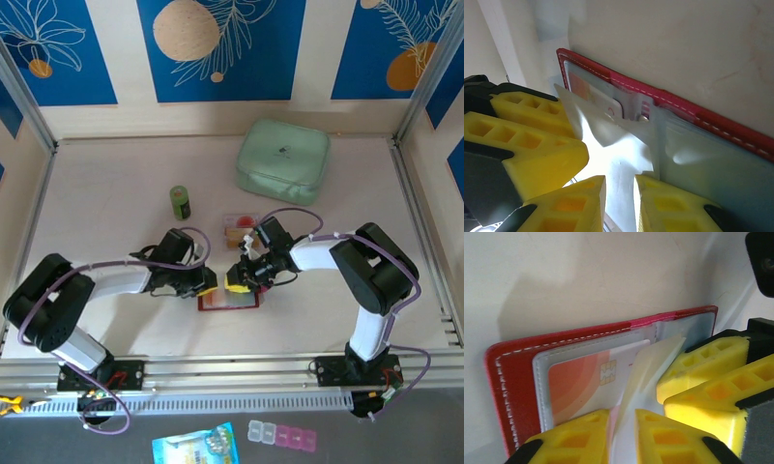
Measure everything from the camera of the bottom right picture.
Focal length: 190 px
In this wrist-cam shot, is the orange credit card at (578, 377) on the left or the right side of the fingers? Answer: left
